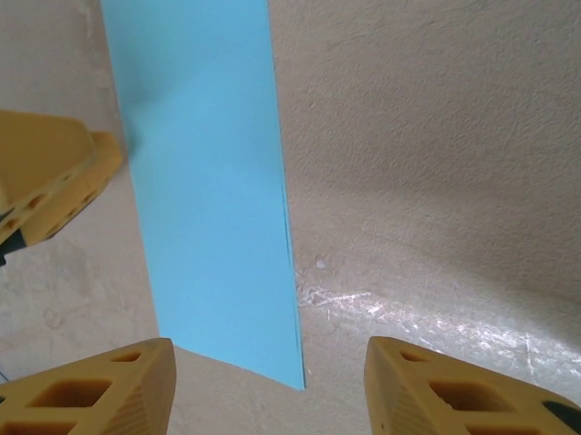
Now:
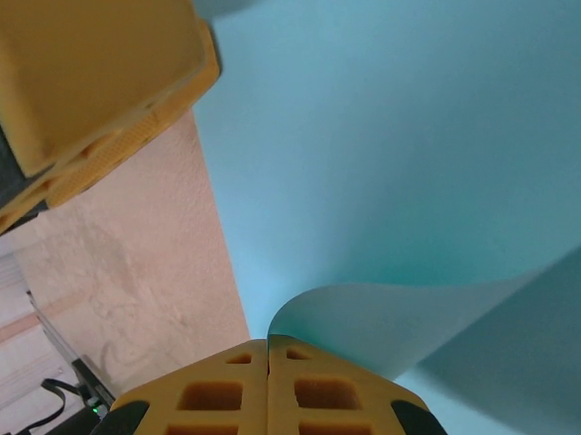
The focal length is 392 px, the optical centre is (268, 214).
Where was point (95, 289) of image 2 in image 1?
[52, 301]
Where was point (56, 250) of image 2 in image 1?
[18, 271]
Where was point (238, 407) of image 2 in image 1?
on the gripper
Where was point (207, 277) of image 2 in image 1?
[146, 263]
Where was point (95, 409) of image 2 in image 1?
hidden
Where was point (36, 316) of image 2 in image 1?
out of view
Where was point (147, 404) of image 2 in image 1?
on the gripper
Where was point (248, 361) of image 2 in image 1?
on the gripper
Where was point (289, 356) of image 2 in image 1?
on the gripper
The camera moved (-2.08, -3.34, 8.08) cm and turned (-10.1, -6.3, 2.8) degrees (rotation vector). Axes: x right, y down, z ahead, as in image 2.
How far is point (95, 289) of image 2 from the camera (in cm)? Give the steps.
In image 1: (52, 301)
Lens distortion: small
With the camera's turn undone = (52, 301) rotated by (10.1, 6.3, -2.8) degrees = (112, 237)
Parallax in y = 237 − 289 = -52 px
Pixels from centre = 237 − 214 = 23 px
Depth = (focal length × move down − pixels from centre × move ahead) / parallax = (392 × (-3.34) − 23 × 8.08) / (-52) = (-1309.28 − 185.84) / (-52) = -1495.12 / (-52) = 28.8 cm
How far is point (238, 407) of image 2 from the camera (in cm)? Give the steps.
In image 1: it moves with the camera, so can't triangulate
Depth ≈ 7.2 cm
